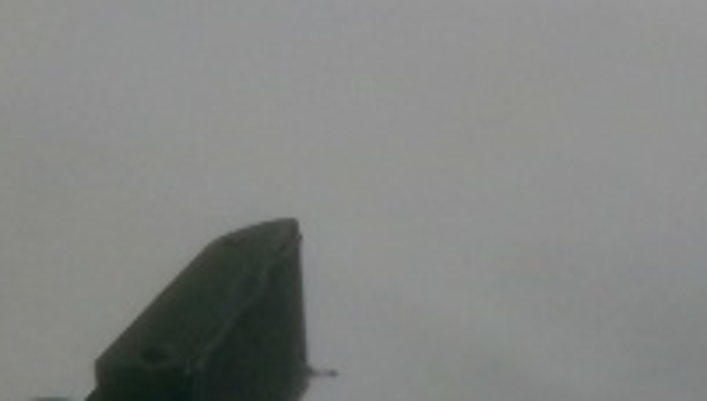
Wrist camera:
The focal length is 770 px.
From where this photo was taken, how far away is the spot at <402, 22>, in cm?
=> 27.4
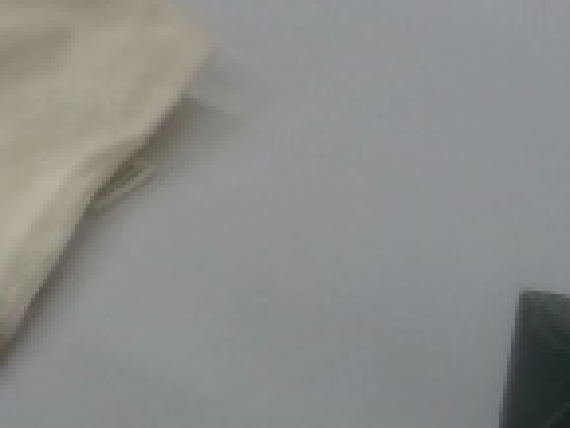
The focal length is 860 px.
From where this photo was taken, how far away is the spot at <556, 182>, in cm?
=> 20.4
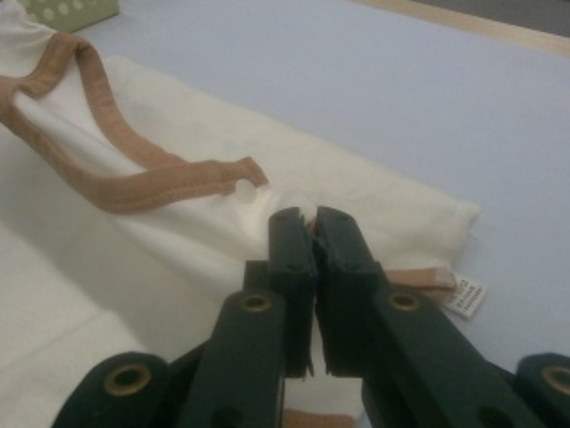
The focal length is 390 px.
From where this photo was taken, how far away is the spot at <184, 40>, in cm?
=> 34.9
